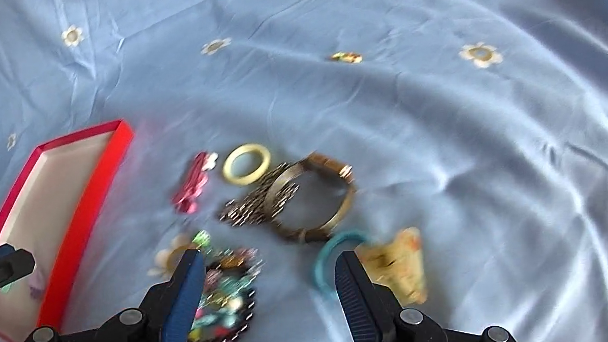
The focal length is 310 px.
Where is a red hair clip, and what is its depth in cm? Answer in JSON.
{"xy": [191, 188], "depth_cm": 25.5}
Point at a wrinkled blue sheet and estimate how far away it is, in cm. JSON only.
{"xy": [527, 165], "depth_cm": 15.1}
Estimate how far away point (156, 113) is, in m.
0.353
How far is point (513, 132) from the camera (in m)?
0.165
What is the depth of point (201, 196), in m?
0.255
